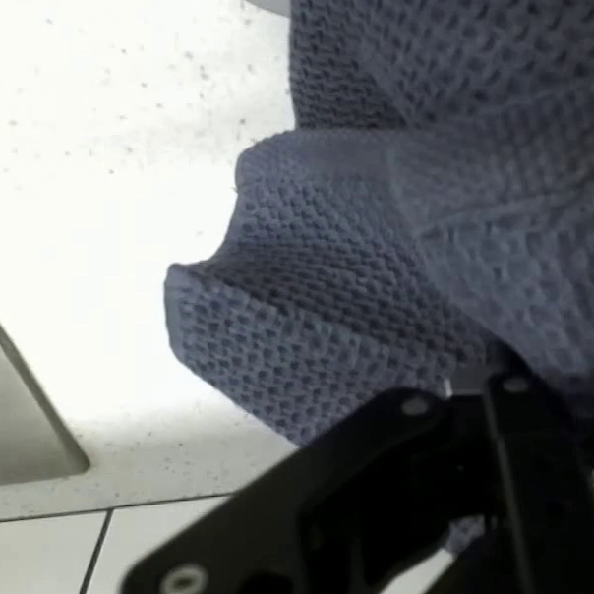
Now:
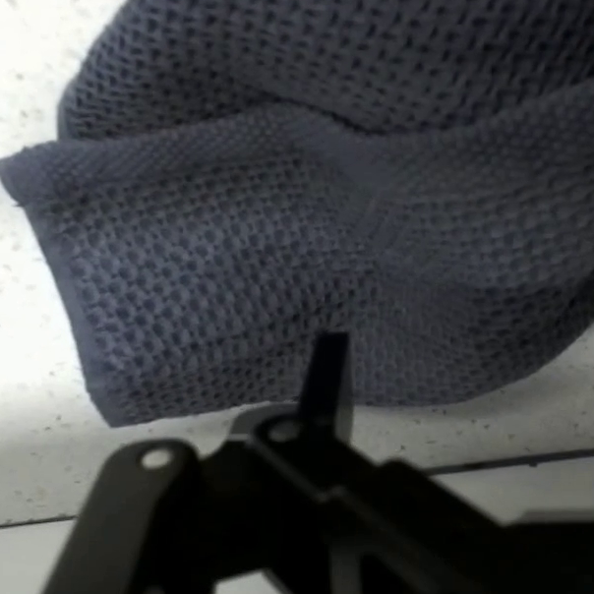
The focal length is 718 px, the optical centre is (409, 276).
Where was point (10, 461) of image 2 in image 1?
[206, 448]
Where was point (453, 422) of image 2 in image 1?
hidden
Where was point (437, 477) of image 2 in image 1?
hidden
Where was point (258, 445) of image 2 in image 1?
on the gripper
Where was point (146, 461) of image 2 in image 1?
on the gripper
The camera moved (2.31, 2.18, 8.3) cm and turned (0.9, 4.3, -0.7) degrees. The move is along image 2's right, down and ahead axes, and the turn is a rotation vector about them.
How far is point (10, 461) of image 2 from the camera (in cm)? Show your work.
Match in image 1: (206, 448)
Lens distortion: small
Without the rotation = (206, 448) rotated by (-0.9, -4.3, 0.7) degrees = (143, 461)
Parallax in x = 143 - 10 = 133 px
Pixels from centre = 143 - 409 = -266 px
Depth = (focal length * move right - pixels from centre * move ahead) / parallax = (718 * 2.31 - (-266) * 8.3) / 133 = (1658.58 - (-2207.8)) / 133 = 3866.38 / 133 = 29.1 cm
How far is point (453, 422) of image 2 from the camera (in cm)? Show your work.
Match in image 1: hidden, so can't triangulate
Estimated depth: about 29.8 cm
